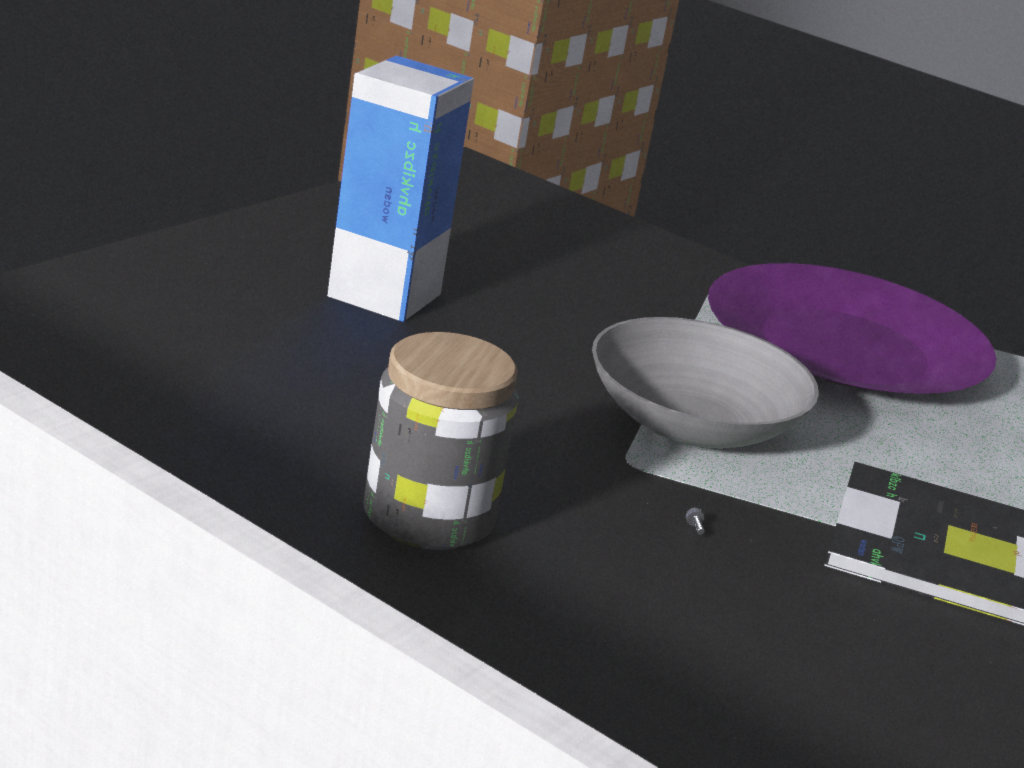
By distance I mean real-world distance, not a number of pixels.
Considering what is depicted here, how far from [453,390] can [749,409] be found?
361mm

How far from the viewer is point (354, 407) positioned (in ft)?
4.066

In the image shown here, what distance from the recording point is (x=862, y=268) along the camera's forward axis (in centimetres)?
423.6

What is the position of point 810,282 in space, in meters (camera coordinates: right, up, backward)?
(0.270, 0.092, -1.552)

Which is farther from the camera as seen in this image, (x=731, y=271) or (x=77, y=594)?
(x=731, y=271)

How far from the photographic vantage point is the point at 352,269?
1380 mm

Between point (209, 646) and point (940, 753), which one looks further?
point (940, 753)

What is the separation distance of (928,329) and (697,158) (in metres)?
3.333

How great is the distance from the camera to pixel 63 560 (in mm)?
798

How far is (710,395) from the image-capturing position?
133.8 centimetres

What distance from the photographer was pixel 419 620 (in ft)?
3.340

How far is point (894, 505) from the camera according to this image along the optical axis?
121.3 centimetres

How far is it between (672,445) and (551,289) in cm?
26.9

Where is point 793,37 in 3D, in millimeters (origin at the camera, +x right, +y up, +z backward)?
(1013, 1247, -6181)

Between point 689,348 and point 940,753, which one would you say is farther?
point 689,348

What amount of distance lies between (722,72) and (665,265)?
417.7 centimetres

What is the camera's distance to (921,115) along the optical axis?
5542 mm

